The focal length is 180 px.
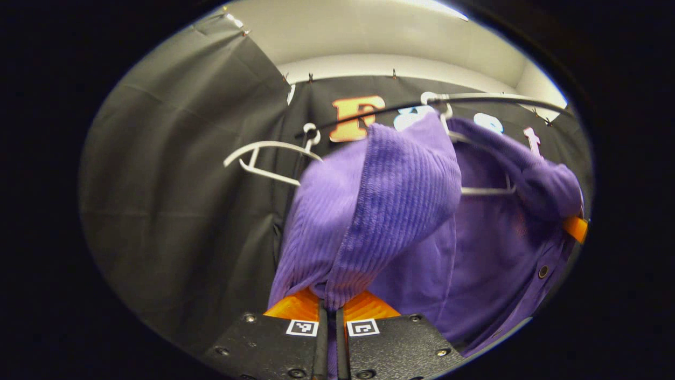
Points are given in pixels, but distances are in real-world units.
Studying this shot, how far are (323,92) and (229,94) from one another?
0.566 m

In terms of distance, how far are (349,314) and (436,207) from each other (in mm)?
87

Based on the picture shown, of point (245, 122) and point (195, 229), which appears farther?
point (245, 122)

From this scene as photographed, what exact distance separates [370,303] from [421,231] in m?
0.061

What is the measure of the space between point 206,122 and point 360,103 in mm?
753

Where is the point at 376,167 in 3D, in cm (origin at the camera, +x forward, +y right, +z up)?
(8.5, 2.0, 1.3)

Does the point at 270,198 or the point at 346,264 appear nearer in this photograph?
the point at 346,264

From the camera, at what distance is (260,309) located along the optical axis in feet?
2.017

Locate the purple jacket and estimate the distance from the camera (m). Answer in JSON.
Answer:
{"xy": [399, 213], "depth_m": 0.082}

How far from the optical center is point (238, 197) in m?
0.664

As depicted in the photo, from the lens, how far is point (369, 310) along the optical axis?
78 mm

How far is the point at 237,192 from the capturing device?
0.657m

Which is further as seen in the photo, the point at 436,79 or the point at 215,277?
the point at 436,79

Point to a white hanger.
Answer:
(477,190)

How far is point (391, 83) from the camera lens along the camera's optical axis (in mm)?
789

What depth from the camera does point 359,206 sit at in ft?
0.268

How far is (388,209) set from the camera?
8.1cm

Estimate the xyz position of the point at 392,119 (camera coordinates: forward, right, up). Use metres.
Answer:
(0.747, 0.268, 0.388)

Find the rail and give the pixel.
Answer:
(491, 97)

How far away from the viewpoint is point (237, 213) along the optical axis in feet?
2.134
